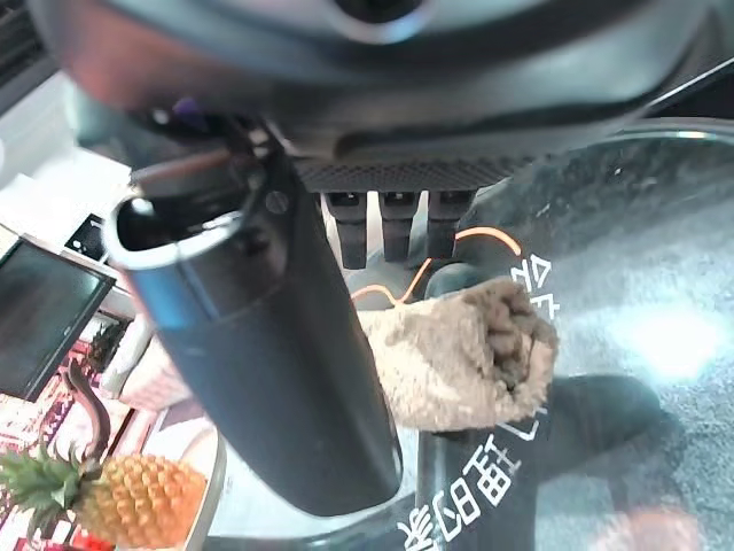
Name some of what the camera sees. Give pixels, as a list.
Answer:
- cloth [465,355]

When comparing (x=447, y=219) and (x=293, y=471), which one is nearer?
(x=293, y=471)

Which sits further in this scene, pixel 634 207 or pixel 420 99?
pixel 634 207

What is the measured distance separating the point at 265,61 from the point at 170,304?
0.036 meters

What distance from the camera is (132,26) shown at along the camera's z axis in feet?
0.132

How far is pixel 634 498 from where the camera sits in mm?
118

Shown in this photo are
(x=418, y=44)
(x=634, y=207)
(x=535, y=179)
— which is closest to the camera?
(x=418, y=44)

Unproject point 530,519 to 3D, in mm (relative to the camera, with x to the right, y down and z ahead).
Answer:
(67, 95, 139)

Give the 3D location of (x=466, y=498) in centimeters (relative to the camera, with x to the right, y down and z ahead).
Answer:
(4.7, 10.1, 16.3)

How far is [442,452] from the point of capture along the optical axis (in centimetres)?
18.5

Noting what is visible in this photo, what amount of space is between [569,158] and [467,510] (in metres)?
0.216

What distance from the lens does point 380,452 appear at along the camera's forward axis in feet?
0.246

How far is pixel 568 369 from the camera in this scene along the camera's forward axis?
6.16 inches

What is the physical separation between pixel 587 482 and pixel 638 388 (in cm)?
4.1

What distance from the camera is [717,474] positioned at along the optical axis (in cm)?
10.5

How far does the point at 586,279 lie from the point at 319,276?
16.3 cm

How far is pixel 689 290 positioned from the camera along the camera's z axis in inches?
5.31

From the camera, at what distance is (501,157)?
0.206 feet
